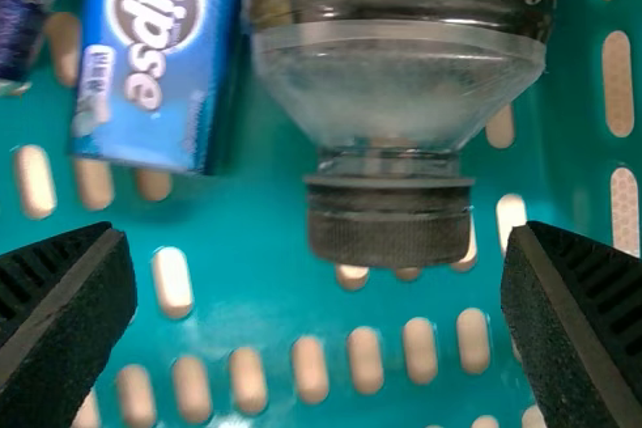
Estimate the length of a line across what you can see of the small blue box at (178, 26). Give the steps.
Actual size ≈ 3.9 cm
Edge pixels: (82, 18), (240, 32)
Apparent size = √((240 - 82)² + (32 - 18)²) = 159 px
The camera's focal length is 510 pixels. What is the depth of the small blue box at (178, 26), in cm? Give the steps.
Distance from the camera = focal length · actual size / apparent size = 510 · 3.9 / 159 = 12.5 cm
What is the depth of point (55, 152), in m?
0.154
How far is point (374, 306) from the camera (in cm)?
16.3
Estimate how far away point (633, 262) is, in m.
0.097
